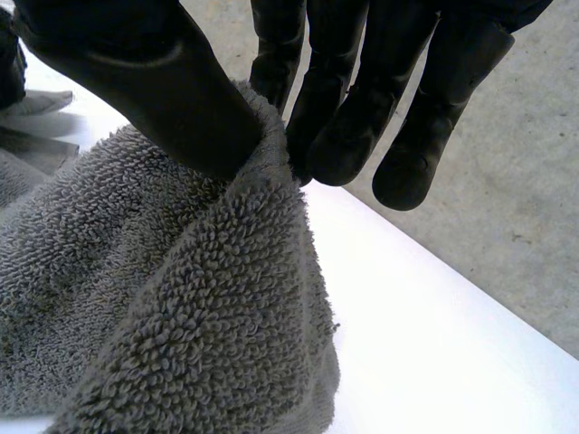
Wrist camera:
Q1. Depth of the point at [387, 377] from the viewer? Measure in cm. Number only.
A1. 41.7

Q2. Which is closer: the point at [44, 147], the point at [216, 42]?
A2. point at [44, 147]

Q3. What is the depth value of the point at [355, 274]? Measure in cm. Number only.
A3. 51.3

Q4. Compute the norm of the vector from the point at [44, 147] to the point at [363, 315]. Measure in cm. Number only.
A4. 43.8

Q5. Check whether the distance from the camera to the point at [545, 74] is below 90 cm. (yes/no)
A5. Yes

Q6. Range to the point at [363, 315]? Measure in cm. Number only.
A6. 46.8

Q7. What is the distance between the point at [355, 274] and the point at [561, 42], measured point to point? Measure in cm. Number only.
A7. 42.2

